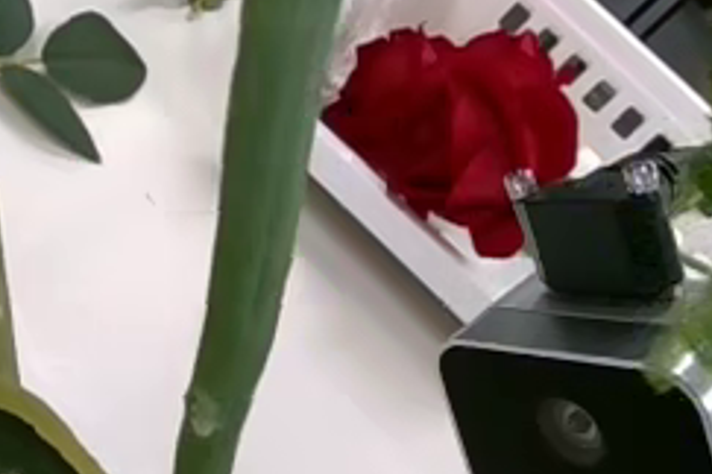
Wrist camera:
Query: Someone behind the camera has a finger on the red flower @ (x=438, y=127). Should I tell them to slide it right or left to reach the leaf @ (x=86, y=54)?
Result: Left.
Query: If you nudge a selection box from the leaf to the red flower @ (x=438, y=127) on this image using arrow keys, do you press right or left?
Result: Right.
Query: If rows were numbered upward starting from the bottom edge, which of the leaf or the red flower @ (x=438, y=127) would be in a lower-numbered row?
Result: The red flower.
